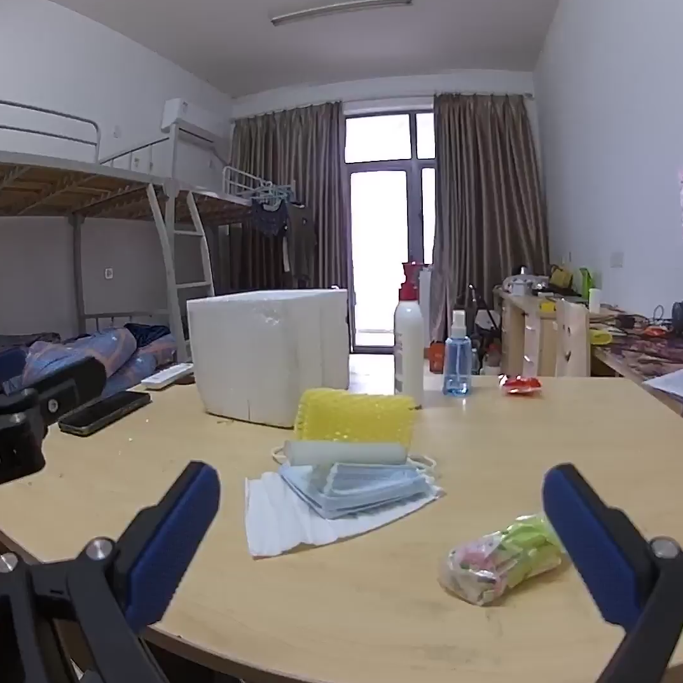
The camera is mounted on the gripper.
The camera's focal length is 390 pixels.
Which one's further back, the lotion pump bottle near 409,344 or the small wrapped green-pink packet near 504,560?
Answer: the lotion pump bottle
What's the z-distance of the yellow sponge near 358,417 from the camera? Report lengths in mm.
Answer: 326 mm
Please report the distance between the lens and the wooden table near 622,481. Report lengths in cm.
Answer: 31.2 cm
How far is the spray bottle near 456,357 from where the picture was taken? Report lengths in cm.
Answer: 57.7 cm
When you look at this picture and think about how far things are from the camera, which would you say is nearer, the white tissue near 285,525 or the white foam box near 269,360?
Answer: the white tissue
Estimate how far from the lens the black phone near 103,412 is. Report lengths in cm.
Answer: 46.6 cm
